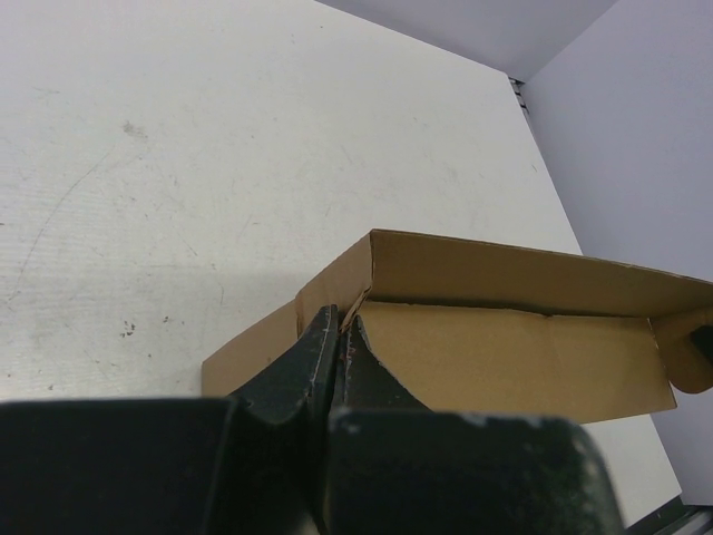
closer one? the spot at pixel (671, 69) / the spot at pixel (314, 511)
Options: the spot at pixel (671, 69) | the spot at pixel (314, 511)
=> the spot at pixel (314, 511)
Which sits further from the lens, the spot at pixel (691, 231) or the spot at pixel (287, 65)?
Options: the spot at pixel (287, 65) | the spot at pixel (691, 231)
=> the spot at pixel (691, 231)
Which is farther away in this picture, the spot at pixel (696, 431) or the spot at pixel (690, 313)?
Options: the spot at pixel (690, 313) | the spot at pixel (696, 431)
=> the spot at pixel (696, 431)
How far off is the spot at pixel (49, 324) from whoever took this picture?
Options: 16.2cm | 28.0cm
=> 28.0cm
